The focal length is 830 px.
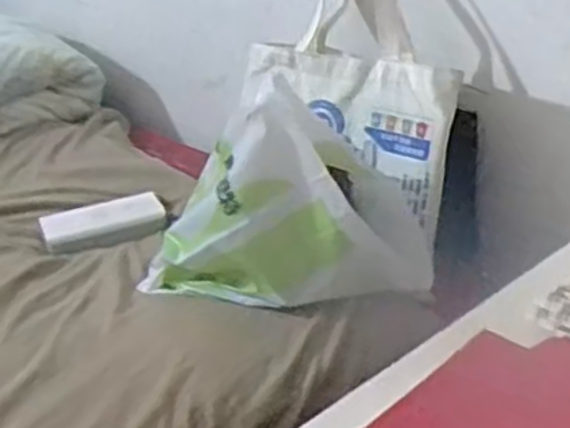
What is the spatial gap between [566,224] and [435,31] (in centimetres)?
28.2

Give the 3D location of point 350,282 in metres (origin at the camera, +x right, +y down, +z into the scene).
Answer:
(0.073, 0.077, 0.934)

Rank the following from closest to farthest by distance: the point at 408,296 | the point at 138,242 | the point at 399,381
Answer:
the point at 399,381 → the point at 408,296 → the point at 138,242

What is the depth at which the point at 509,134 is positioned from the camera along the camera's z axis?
1030 millimetres

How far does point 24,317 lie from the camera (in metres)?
0.981

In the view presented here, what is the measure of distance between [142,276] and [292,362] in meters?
0.248

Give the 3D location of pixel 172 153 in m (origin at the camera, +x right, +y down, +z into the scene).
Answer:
(-0.197, -0.106, 1.434)

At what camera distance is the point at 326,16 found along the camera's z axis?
110.9 cm

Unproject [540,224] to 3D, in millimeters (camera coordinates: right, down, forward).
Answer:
(305, 12, 1008)

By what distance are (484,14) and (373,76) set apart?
151 millimetres

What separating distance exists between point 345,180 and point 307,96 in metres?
0.135

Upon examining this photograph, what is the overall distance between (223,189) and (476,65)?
1.204ft

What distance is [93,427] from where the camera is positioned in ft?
2.614

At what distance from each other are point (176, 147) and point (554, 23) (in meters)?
0.705

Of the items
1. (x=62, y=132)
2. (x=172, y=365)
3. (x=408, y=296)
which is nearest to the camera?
(x=172, y=365)

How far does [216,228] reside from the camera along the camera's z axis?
918 mm

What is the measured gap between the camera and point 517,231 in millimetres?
1029

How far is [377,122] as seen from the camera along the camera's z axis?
1007 mm

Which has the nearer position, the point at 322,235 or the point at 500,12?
the point at 322,235

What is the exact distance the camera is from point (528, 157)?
101.4cm

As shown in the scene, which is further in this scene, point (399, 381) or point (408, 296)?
point (408, 296)

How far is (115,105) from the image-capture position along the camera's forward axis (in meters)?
1.601

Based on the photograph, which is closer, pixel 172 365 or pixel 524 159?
pixel 172 365
